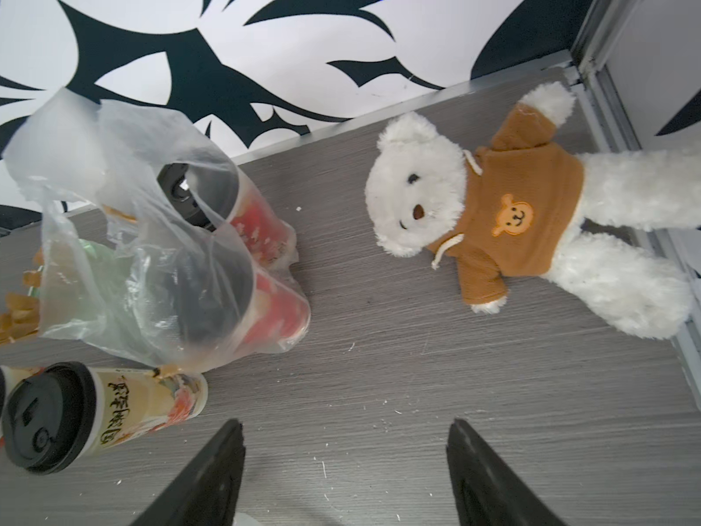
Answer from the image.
**Question:** Suppose the teddy bear moved straight down the image without any sideways drift. Would it end up in the right half of the frame?
**Answer:** yes

**Question:** Which half of the photo could be discarded by mistake without losing the teddy bear, right or left?
**Answer:** left

